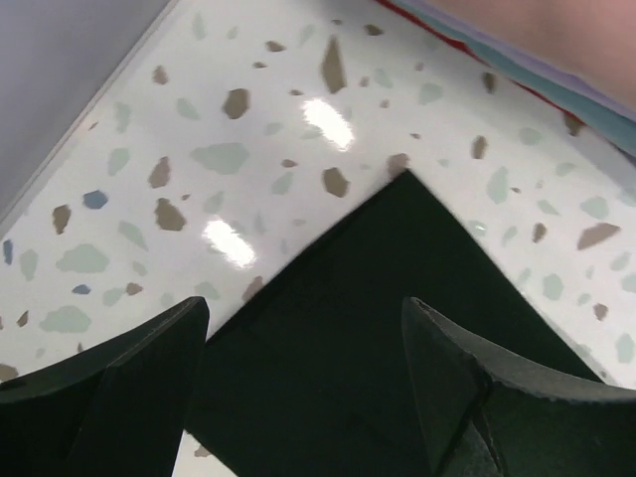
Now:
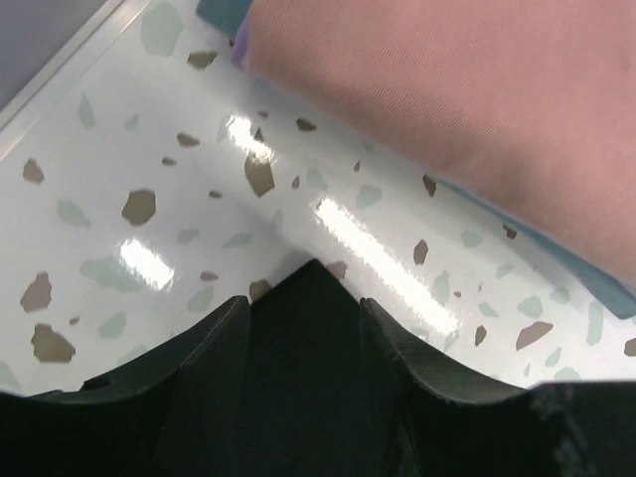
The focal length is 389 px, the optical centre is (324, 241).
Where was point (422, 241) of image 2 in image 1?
[481, 137]
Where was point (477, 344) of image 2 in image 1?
[536, 241]
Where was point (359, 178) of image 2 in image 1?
[421, 77]
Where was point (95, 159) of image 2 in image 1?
[205, 64]
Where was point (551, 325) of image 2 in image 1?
[617, 227]
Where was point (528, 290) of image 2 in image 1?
[591, 190]
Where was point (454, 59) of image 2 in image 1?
out of view
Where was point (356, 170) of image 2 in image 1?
[419, 70]
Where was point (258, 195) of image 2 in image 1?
[332, 92]
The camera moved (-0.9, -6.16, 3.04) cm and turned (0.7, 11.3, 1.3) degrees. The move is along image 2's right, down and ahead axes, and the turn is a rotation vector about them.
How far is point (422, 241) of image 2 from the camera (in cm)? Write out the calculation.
Same point in image 1: (481, 137)
Lens distortion: small
Without the rotation = (481, 137) rotated by (-0.7, -11.3, -1.3) degrees = (395, 145)
Shift in y = 145 − 241 = -96 px
Pixels from centre = 145 − 241 = -96 px
Depth = (focal length × move down − pixels from centre × move ahead) ÷ shift = (389 × (-6.16) − (-96) × 3.04) ÷ (-96) = (-2396.24 − (-291.84)) ÷ (-96) = -2104.4 ÷ (-96) = 21.9 cm
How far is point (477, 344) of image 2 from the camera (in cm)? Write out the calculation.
Same point in image 1: (536, 241)
Lens distortion: small
Without the rotation = (536, 241) rotated by (-0.7, -11.3, -1.3) degrees = (445, 242)
Shift in y = 242 − 344 = -102 px
Pixels from centre = 242 − 241 = 1 px
Depth = (focal length × move down − pixels from centre × move ahead) ÷ shift = (389 × (-6.16) − 1 × 3.04) ÷ (-102) = (-2396.24 − 3.04) ÷ (-102) = -2399.28 ÷ (-102) = 23.5 cm
